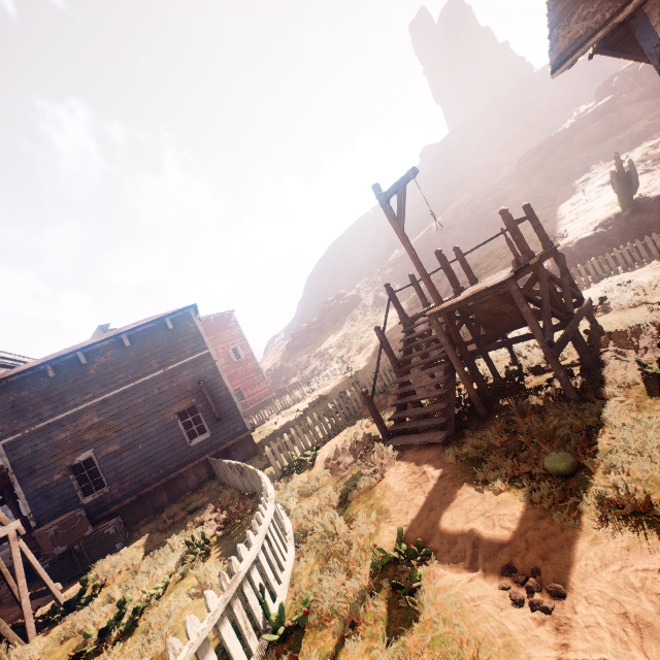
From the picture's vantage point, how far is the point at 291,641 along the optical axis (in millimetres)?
3682

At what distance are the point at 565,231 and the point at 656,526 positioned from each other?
2130 centimetres

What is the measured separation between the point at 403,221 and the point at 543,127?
198 ft

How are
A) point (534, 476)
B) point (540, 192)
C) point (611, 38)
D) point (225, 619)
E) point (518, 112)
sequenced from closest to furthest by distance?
point (225, 619) < point (534, 476) < point (611, 38) < point (540, 192) < point (518, 112)

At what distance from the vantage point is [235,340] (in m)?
35.1

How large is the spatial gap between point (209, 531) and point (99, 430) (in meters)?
8.13

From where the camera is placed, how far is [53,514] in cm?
1197

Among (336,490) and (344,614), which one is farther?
(336,490)

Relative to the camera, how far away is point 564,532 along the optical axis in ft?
10.8

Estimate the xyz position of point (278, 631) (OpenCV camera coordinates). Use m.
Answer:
(-0.56, 3.29, 3.60)

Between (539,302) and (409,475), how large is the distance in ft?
12.7

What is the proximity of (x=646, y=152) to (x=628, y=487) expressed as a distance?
32150 millimetres

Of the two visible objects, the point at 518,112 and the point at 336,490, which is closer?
the point at 336,490

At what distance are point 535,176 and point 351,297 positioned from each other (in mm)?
28629

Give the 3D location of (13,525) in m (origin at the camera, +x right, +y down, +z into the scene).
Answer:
(-7.54, 4.66, 7.87)

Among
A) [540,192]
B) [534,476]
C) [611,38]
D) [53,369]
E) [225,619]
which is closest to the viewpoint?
[225,619]

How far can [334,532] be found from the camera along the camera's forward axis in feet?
16.9

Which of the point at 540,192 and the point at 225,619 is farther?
the point at 540,192

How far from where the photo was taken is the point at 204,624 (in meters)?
3.23

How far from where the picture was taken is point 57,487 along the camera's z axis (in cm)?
1217

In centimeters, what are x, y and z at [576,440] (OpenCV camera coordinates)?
(330, 148, 441)

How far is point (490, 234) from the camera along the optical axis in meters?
36.2

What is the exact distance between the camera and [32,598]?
827 cm
